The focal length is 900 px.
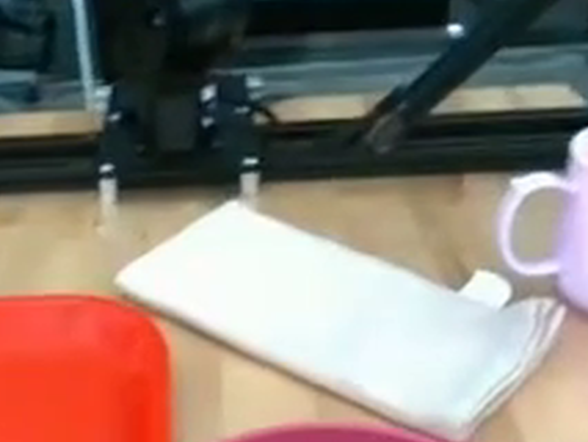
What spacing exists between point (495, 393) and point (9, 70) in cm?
298.6

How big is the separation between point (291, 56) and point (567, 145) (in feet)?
1.171

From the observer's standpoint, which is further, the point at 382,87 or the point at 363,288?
the point at 382,87

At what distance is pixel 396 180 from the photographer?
705 mm

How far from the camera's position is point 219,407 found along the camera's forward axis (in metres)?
0.462

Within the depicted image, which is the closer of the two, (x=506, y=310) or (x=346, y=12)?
(x=506, y=310)

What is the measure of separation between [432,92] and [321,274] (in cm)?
19.1

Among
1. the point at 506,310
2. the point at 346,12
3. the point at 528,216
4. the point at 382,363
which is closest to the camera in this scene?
the point at 382,363

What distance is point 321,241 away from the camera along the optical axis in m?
0.601

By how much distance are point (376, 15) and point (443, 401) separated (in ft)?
2.023

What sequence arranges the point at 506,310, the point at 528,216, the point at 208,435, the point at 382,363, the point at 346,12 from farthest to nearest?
1. the point at 346,12
2. the point at 528,216
3. the point at 506,310
4. the point at 382,363
5. the point at 208,435

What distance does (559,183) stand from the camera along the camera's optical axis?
536 mm

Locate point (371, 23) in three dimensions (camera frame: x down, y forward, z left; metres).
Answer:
(-0.203, 1.006, -0.073)

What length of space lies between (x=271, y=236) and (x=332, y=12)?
44.7 cm

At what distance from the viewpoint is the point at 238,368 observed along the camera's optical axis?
49.3 cm

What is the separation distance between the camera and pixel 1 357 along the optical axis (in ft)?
1.608

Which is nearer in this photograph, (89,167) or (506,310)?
(506,310)

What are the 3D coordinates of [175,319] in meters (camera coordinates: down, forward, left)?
(0.058, 0.532, 0.071)

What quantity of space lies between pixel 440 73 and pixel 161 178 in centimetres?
21.1

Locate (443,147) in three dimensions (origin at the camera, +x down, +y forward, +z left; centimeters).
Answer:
(-5.2, 72.3, -10.6)

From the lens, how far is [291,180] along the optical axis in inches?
27.64

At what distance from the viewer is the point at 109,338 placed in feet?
1.637

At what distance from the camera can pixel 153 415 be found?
435 millimetres
